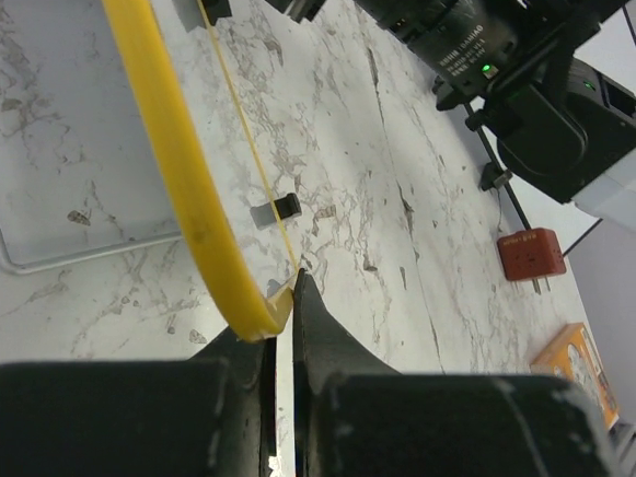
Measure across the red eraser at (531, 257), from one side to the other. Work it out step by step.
Real size: about 5.7 cm
Edge pixels: (526, 231), (536, 277)
Size in pixels = sqrt((536 - 526)^2 + (277 - 231)^2) = 47 px
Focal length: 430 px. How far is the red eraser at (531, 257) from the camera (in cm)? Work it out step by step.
Distance = focal length * real size / size in pixels = 430 * 5.7 / 47 = 52.1 cm
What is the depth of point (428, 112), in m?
0.521
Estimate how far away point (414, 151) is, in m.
0.466
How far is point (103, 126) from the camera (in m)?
0.228
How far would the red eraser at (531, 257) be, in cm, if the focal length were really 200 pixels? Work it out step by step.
Distance = focal length * real size / size in pixels = 200 * 5.7 / 47 = 24.3 cm
